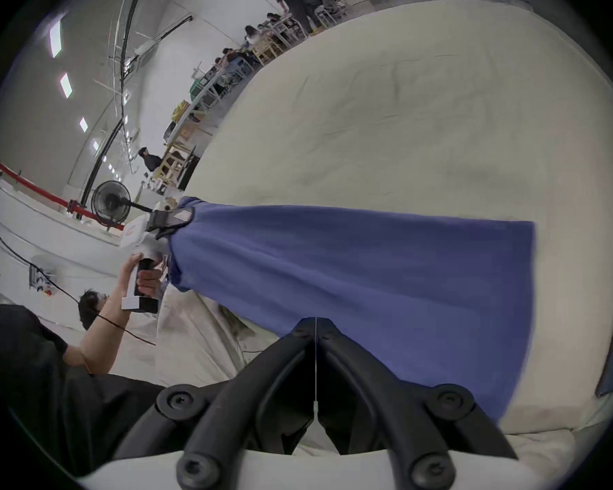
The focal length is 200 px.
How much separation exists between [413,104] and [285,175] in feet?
0.910

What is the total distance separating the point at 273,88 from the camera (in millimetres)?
669

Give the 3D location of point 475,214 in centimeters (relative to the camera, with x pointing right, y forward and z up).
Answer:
(18.2, 15.7, 3.2)

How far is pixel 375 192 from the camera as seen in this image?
245 mm

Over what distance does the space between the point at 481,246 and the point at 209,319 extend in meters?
0.507

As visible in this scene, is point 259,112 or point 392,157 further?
point 259,112

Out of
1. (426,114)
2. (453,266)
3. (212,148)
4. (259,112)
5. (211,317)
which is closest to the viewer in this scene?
(453,266)

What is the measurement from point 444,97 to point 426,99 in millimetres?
33

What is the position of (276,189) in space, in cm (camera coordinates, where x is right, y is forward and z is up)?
(-6.2, 38.4, 11.2)

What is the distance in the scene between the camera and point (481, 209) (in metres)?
0.153

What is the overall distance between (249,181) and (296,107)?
9.97 inches

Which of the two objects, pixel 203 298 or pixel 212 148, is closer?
pixel 203 298

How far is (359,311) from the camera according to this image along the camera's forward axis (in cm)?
20.1

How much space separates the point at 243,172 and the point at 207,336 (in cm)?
44.2

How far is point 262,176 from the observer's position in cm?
44.2

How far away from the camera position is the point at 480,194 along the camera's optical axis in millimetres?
156

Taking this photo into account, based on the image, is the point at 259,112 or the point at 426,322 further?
the point at 259,112

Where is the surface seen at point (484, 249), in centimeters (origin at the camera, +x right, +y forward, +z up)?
(17.5, 13.9, -0.6)

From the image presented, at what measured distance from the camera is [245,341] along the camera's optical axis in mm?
395

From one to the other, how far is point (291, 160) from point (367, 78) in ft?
0.883

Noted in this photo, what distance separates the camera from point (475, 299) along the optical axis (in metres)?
0.138

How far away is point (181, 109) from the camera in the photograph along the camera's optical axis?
0.887m

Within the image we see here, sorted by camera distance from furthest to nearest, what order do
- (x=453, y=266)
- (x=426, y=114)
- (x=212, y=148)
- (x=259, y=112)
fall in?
1. (x=212, y=148)
2. (x=259, y=112)
3. (x=426, y=114)
4. (x=453, y=266)
